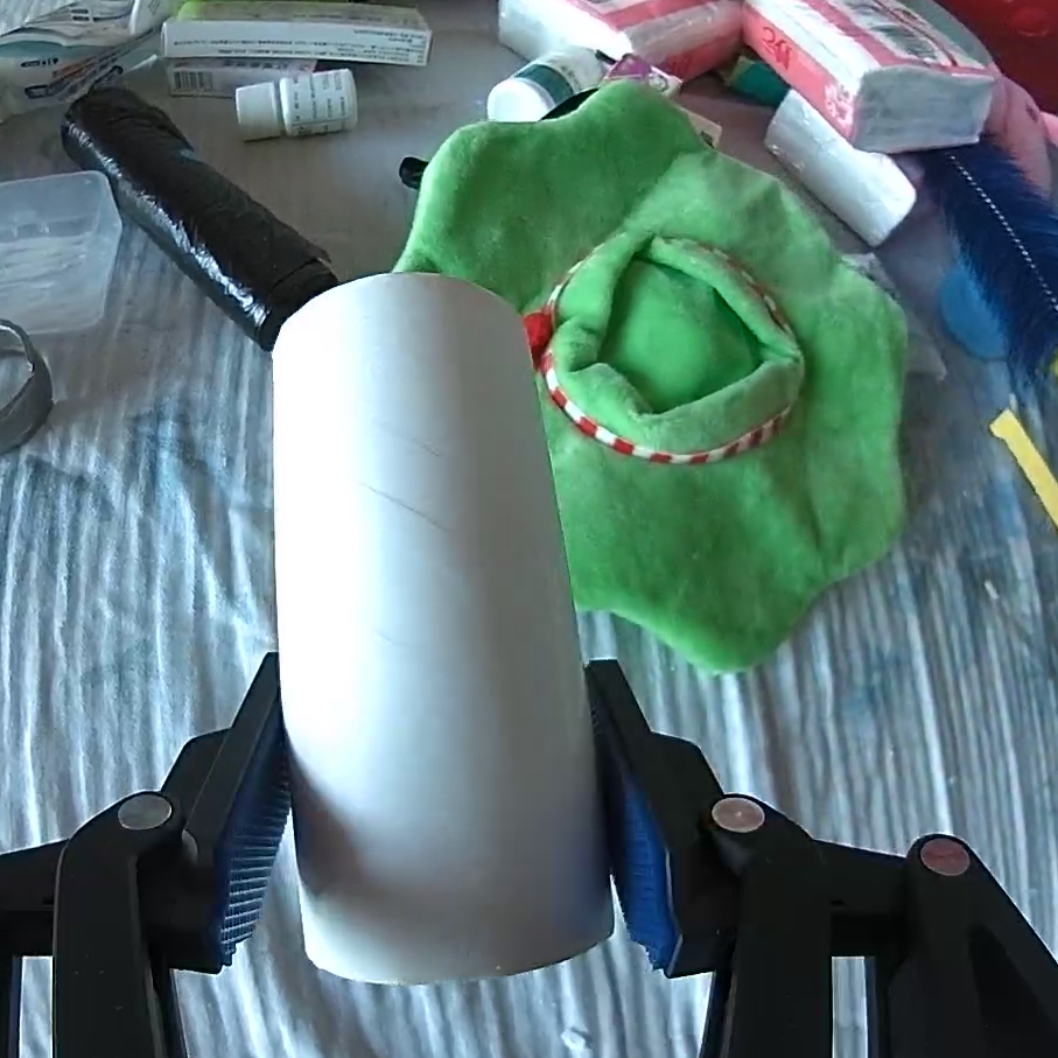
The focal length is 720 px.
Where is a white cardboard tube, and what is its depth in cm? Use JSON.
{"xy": [435, 699], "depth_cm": 8.4}
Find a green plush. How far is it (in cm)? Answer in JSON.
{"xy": [714, 556], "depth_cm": 21.7}
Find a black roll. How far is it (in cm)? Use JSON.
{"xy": [222, 236], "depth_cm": 22.7}
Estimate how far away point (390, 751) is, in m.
0.082
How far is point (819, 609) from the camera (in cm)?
23.5
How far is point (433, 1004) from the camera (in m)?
0.168
